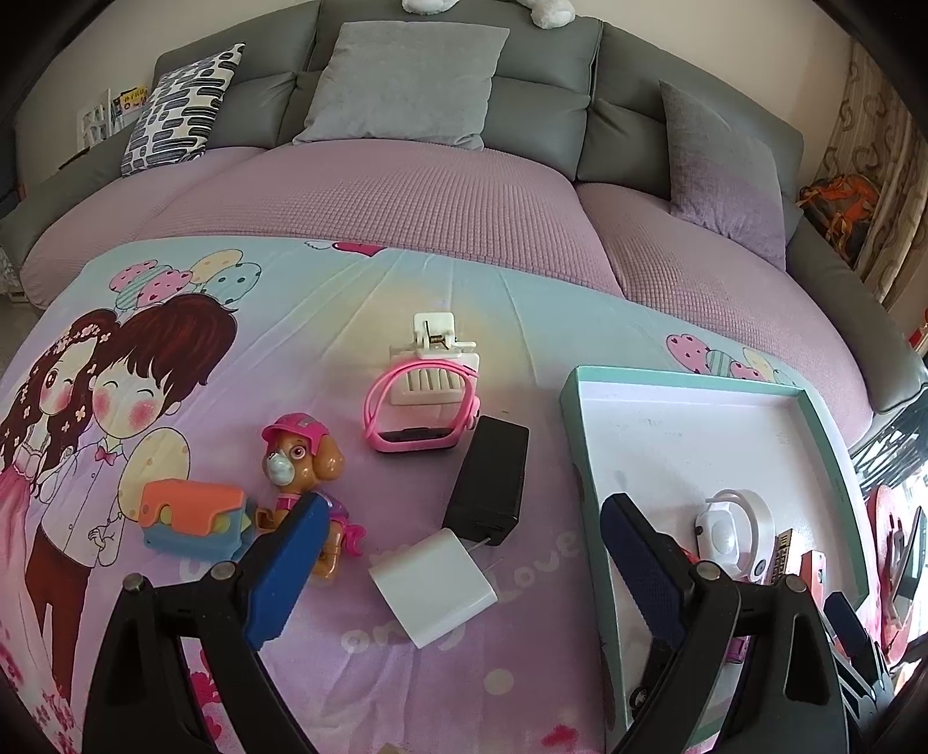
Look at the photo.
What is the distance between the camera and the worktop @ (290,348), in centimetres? about 22.1 cm
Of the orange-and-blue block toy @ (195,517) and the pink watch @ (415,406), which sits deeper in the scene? the pink watch
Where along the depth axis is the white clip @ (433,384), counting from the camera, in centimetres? about 21.3 cm
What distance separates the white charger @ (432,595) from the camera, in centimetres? about 13.2 cm
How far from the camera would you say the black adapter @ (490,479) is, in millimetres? about 152 mm
